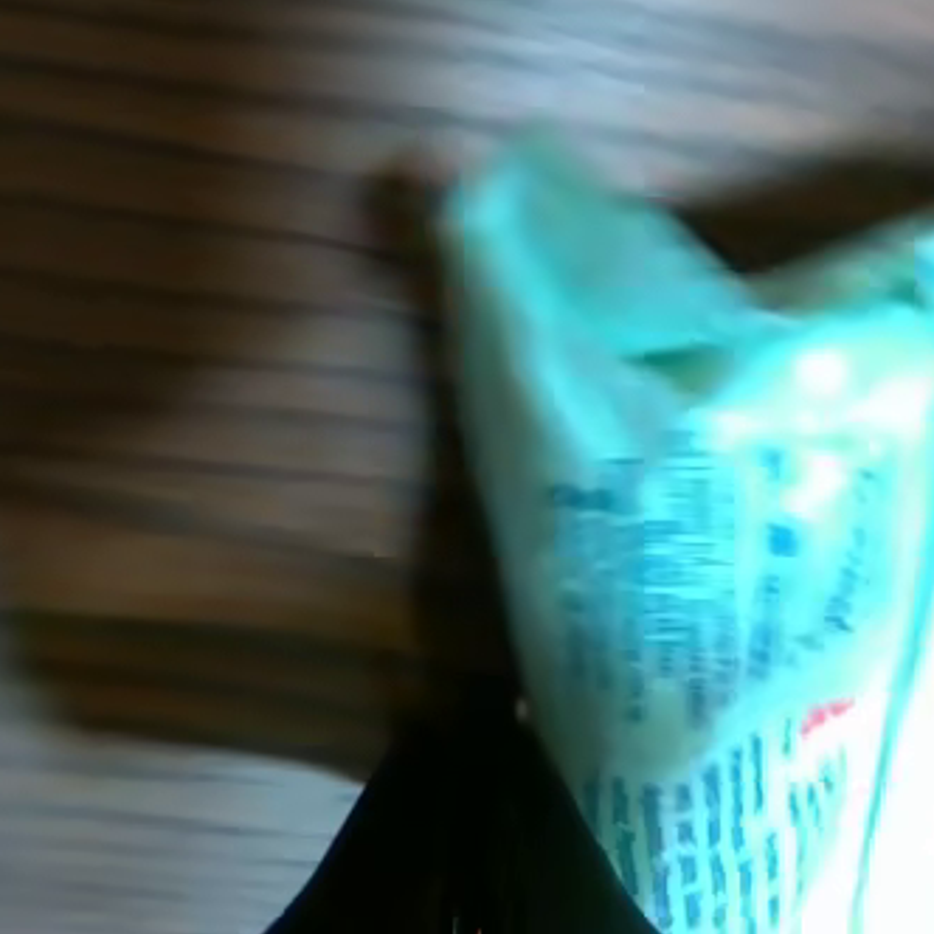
Input: Approach-axis distance from fingertips to the teal packet at x=924, y=490, please. [inches] Number only.
Output: 0.4
Input: In the wrist image, what vertical offset does the teal packet at x=924, y=490 have from the end effector's pointing axis? [inches] Number only. Positive means up.
Output: 1.0
Input: What is the lateral distance, with direction, from the gripper tips to the teal packet at x=924, y=490? [inches] Number only. Use signs: + is right.
Output: 1.9
